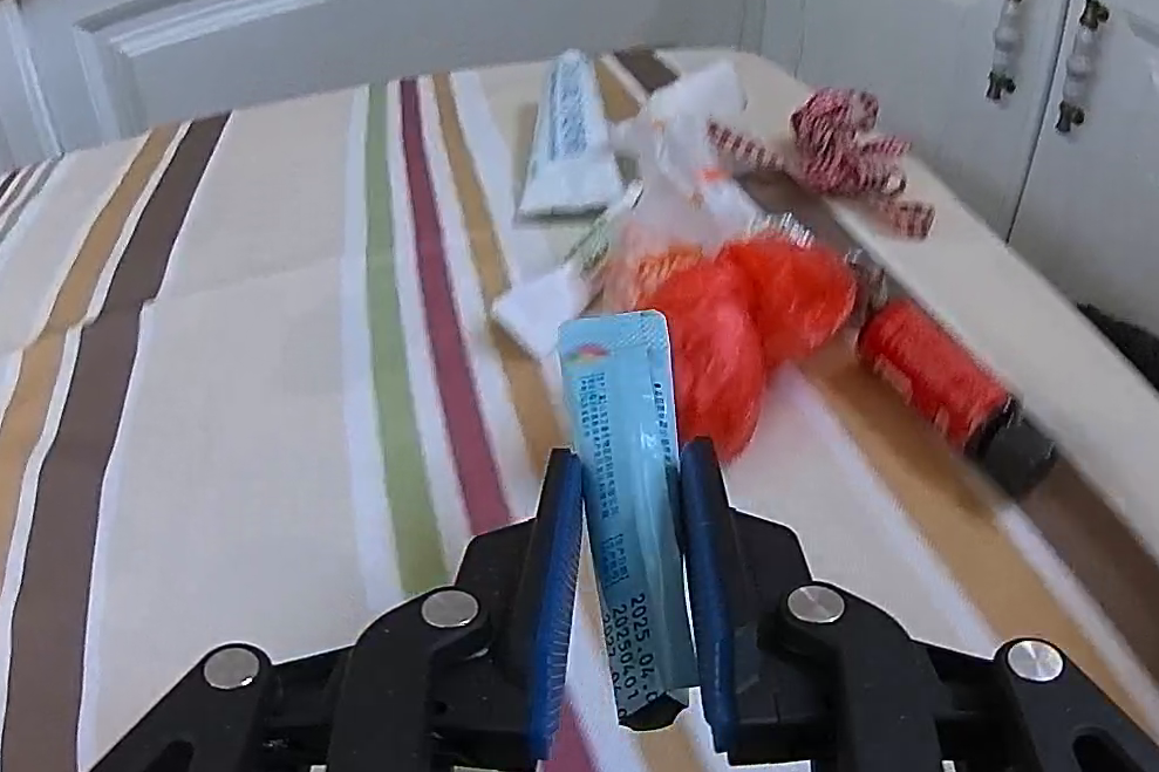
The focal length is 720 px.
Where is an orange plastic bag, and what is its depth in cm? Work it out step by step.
Location: (804, 289)
Endpoints: (771, 233), (821, 346)
Span in the image = sqrt((821 - 771)^2 + (346 - 233)^2) = 124 px
Physical span: about 3.6 cm
Distance = focal length * physical span / span in the image = 720 * 3.6 / 124 = 20.9 cm
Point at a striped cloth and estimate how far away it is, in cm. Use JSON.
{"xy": [101, 416], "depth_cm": 20.1}
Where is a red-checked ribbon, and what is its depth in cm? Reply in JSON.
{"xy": [837, 157], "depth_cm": 30.5}
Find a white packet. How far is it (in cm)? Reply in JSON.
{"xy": [570, 162], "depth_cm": 30.9}
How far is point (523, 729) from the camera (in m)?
0.063
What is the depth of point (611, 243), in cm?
24.6
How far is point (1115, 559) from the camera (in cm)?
15.9
